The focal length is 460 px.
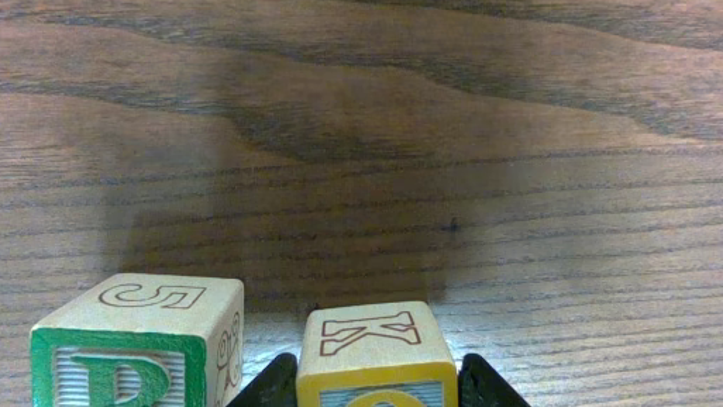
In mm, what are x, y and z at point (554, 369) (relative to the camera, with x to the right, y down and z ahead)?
(50, 43, 115)

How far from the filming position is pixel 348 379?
0.081m

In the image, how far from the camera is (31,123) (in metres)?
0.101

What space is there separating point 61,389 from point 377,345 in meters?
0.056

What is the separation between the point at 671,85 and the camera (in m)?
0.105

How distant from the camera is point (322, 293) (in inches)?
4.32

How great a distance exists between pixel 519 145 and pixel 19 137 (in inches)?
4.39

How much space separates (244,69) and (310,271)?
0.156ft

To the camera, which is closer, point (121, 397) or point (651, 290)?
point (121, 397)

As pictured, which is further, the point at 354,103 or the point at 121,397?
the point at 354,103

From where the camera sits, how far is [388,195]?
0.107m

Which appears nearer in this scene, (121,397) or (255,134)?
(121,397)

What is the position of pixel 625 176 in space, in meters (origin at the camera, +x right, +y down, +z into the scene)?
(0.064, -0.006, 0.108)

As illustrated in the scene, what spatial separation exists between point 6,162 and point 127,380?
0.194 feet

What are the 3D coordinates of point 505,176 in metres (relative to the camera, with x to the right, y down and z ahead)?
(0.034, -0.006, 0.107)

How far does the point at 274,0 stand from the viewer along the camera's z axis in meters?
0.099

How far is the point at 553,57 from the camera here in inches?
4.07

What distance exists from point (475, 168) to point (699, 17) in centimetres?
6.2

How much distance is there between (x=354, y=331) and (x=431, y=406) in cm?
2.2

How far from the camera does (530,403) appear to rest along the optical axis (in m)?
0.116

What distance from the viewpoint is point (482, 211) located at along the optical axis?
0.354 feet
